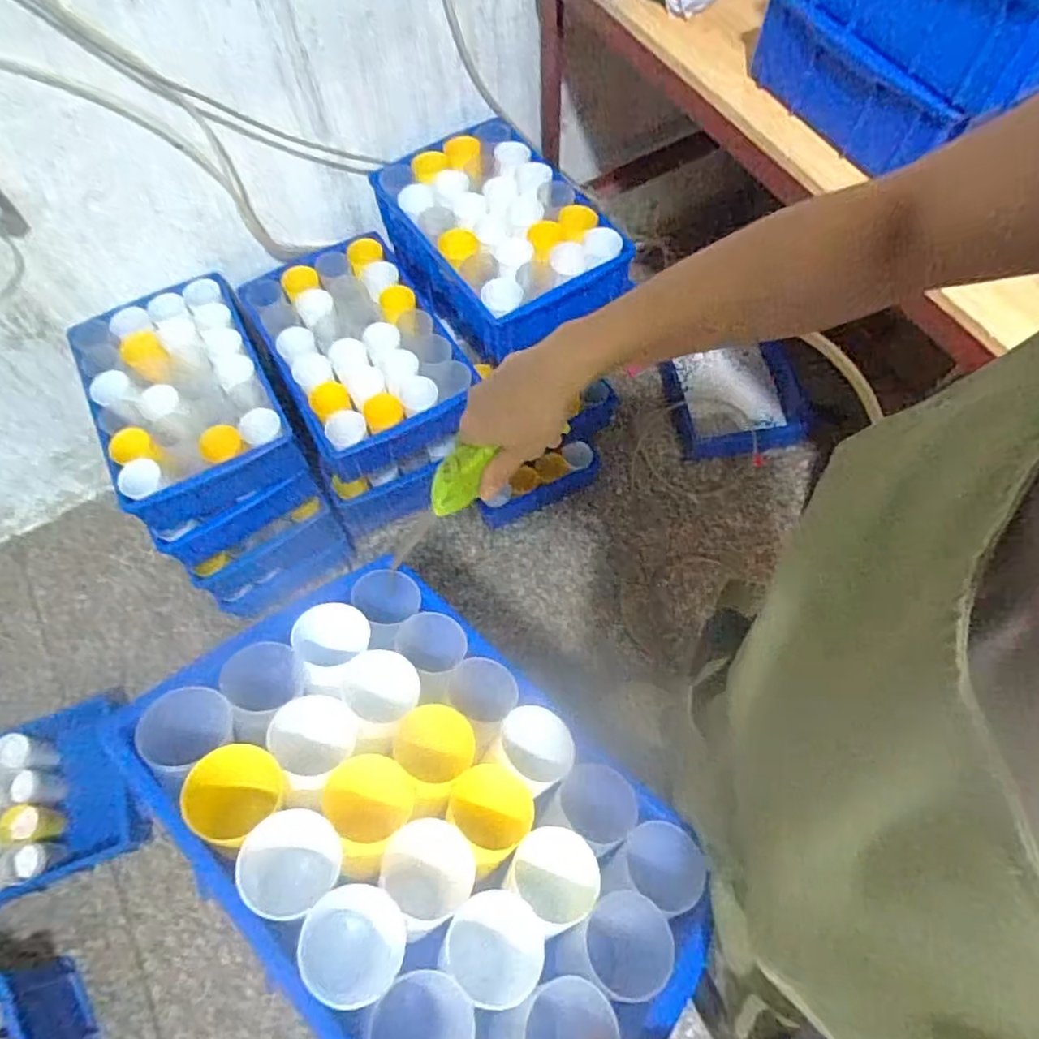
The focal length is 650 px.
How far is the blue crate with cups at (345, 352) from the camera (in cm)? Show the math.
Opposite edges: (322, 249), (434, 461)
True span ≈ 40.9 cm
Span in pixels = √((434 - 322)² + (461 - 249)²) = 240 px
Depth = focal length · true span / span in pixels = 650 · 40.9 / 240 = 110.8 cm
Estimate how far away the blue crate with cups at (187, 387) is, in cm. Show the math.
Opposite edges: (133, 301), (224, 510)
True span ≈ 37.2 cm
Span in pixels = √((224 - 133)² + (510 - 301)²) = 228 px
Depth = focal length · true span / span in pixels = 650 · 37.2 / 228 = 106.1 cm
